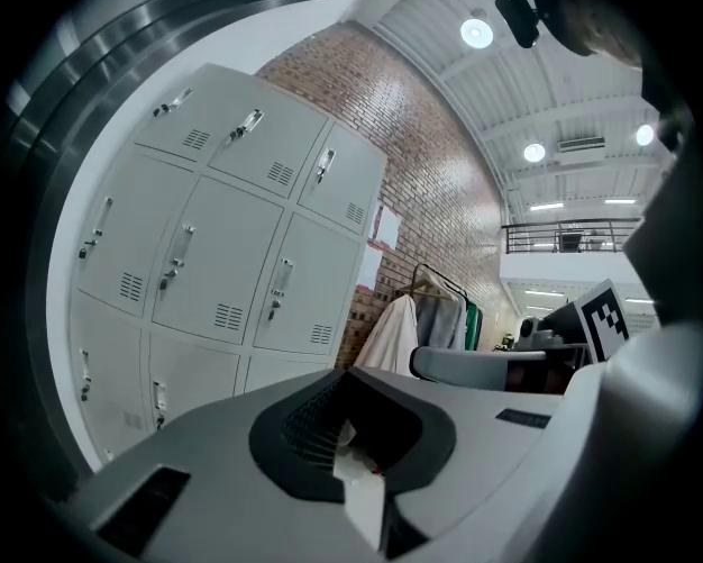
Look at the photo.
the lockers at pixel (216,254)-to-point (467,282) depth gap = 1.85 meters
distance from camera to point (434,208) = 1.63 meters
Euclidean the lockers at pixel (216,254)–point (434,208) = 1.90 meters
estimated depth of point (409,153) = 1.40 meters
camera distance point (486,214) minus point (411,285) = 1.77 meters
